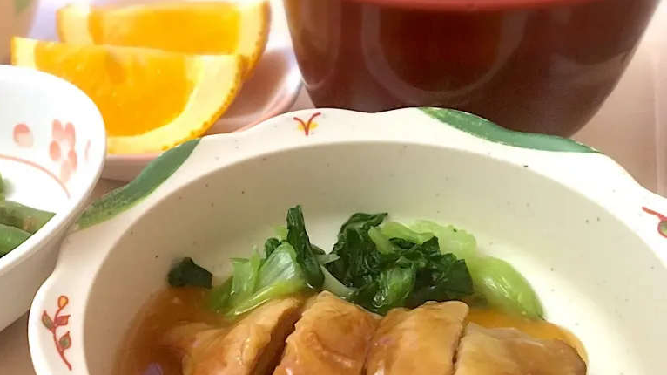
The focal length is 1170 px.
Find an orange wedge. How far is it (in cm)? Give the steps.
Position in the image: (142, 89)
Opposite edges: (11, 59), (225, 108)
Size in pixels = √((225 - 11)² + (108 - 59)²) = 220 px
Real size ≈ 7.0 cm
Depth = focal length × real size / size in pixels = 1170 × 7.0 / 220 = 37.2 cm
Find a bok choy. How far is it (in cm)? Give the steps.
Position in the image: (367, 269)
Opposite edges: (173, 269), (528, 284)
Size in pixels = √((528 - 173)² + (284 - 269)²) = 355 px
Real size ≈ 9.3 cm
Depth = focal length × real size / size in pixels = 1170 × 9.3 / 355 = 30.7 cm
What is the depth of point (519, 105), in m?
0.324
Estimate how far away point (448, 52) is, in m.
0.310
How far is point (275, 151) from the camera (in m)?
0.310
